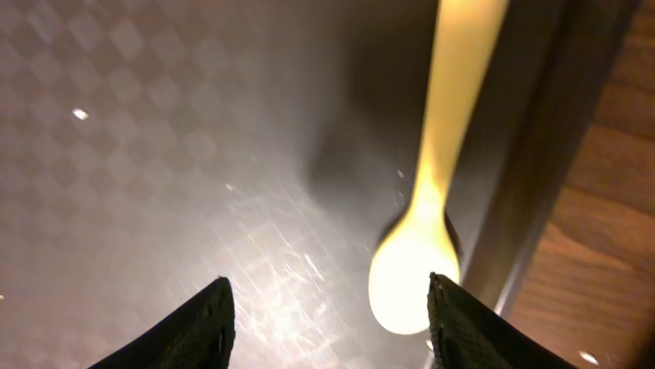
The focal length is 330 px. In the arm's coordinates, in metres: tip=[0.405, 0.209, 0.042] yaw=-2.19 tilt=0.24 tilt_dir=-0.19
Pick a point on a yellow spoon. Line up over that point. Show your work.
Yellow spoon: pixel (415, 252)
Going straight down, the gripper lands at: (336, 240)
Offset right in the picture ~ 0.032 m
Offset up in the picture ~ -0.002 m
Picture right, in the arm's axes = (cos(yaw), sin(yaw)) = (cos(-2.19), sin(-2.19)) = (-0.580, -0.814)
Picture up, in the arm's axes = (-sin(yaw), cos(yaw)) = (0.814, -0.580)
Move = offset right * picture right + offset up * picture up = 0.032 * (-0.580, -0.814) + (-0.002) * (0.814, -0.580) = (-0.020, -0.025) m
Goal = tip + move = (0.405, 0.209) + (-0.020, -0.025) = (0.385, 0.184) m
Length of the move = sqrt((-0.020)**2 + (-0.025)**2) = 0.032 m
Already lined up (within 0.02 m)? 0.032 >= 0.02, so no
